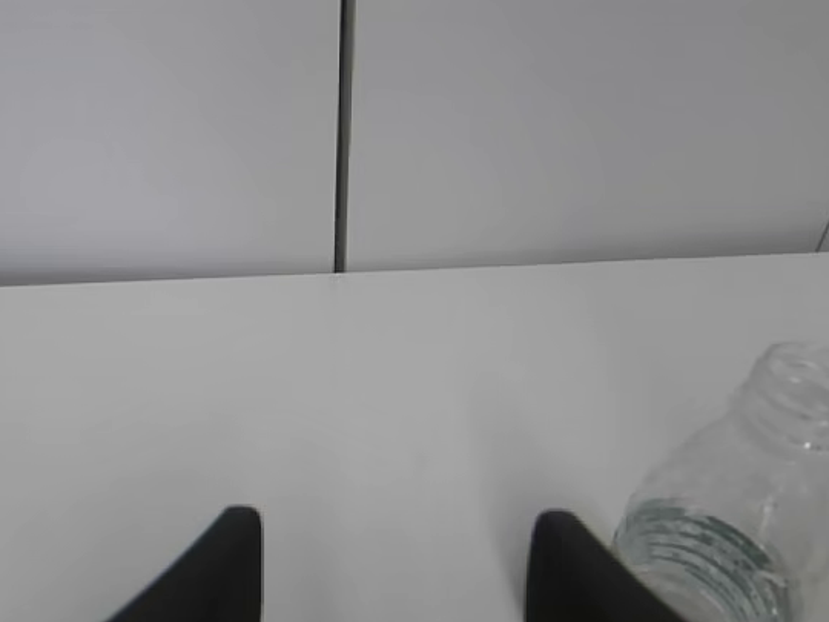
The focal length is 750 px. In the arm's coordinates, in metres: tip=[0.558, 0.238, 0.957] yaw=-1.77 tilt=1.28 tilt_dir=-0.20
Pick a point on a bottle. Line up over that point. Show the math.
Bottle: pixel (736, 515)
Going straight down, the gripper lands: below the picture
Gap right in the picture ≈ 0.097 m
Gap up in the picture ≈ 0.065 m
Picture right, in the arm's axes = (cos(yaw), sin(yaw)) = (cos(-1.77), sin(-1.77)) = (-0.198, -0.980)
Picture up, in the arm's axes = (-sin(yaw), cos(yaw)) = (0.980, -0.198)
Move = gap right × picture right + gap up × picture up = 0.097 × (-0.198, -0.980) + 0.065 × (0.980, -0.198) = (0.044, -0.108) m
Goal = tip + move = (0.558, 0.238) + (0.044, -0.108) = (0.602, 0.130) m
Distance to move = √(0.044² + (-0.108)²) = 0.117 m
Lined up already (within 0.02 m)? 0.117 ≥ 0.02, so no
